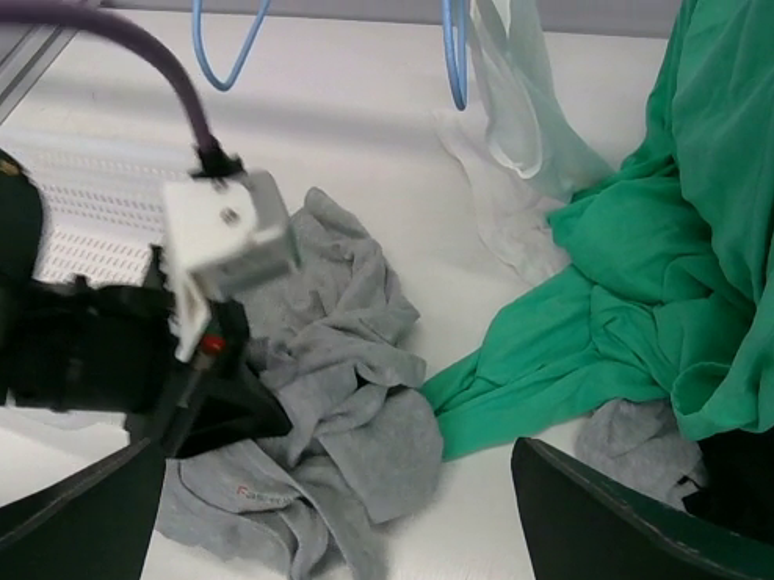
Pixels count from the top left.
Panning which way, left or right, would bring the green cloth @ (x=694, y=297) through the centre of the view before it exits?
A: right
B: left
A
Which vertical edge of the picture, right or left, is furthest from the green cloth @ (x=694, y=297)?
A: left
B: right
A
